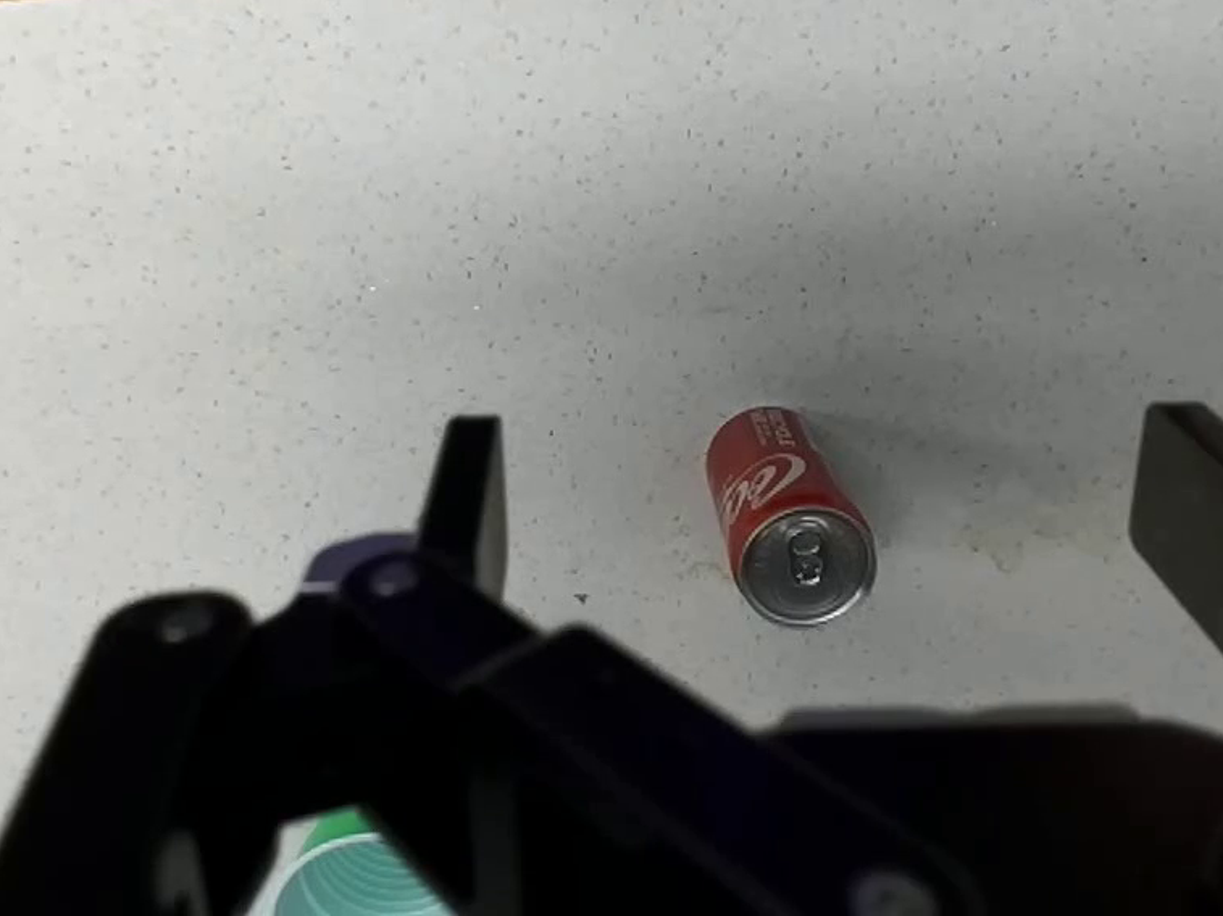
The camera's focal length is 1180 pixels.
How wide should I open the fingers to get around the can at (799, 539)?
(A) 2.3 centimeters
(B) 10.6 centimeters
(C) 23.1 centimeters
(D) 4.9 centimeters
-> D
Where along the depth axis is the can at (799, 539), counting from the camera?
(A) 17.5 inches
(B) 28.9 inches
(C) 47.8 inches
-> A
